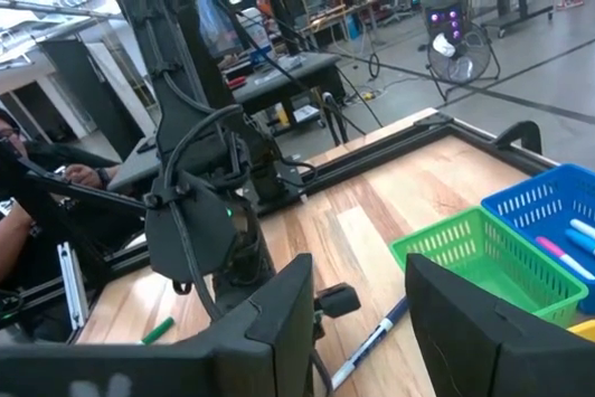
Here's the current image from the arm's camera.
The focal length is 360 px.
Tell me if the blue-capped marker at column 581, row 239 is further right than the fingers. Write 1 for yes and 0 for no. -> 1
Along the approach direction, how far is the blue-capped marker at column 581, row 239 past the fingertips? Measure in centimetres. Round it. Use a full sentence. -> The forward distance from the fingertips along the tool axis to the blue-capped marker at column 581, row 239 is 24 centimeters.
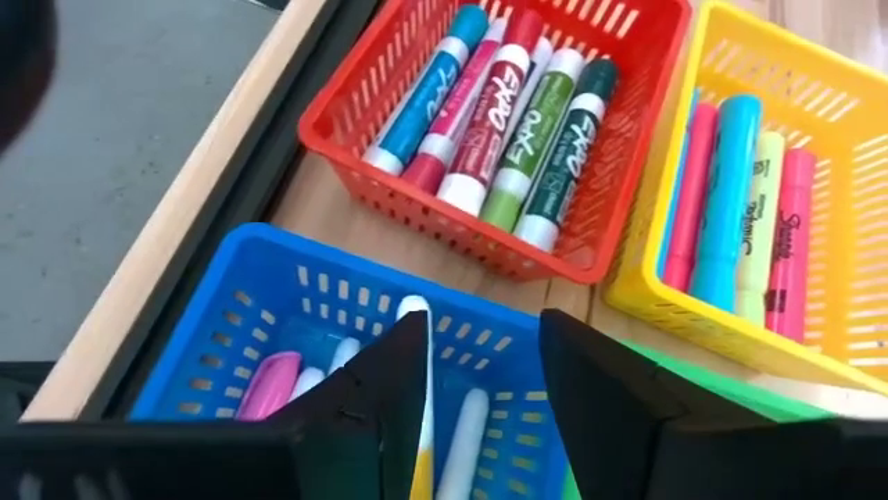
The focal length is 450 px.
Tell me if the square blue plastic bin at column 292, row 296 is further right than the fingers. Write 1 for yes and 0 for no. -> 0
Along the approach direction, how far is the pink-capped marker at column 787, row 285 past the fingertips? Measure in centimetres. Round it. Use a full sentence. -> The forward distance from the fingertips along the tool axis to the pink-capped marker at column 787, row 285 is 9 centimeters.
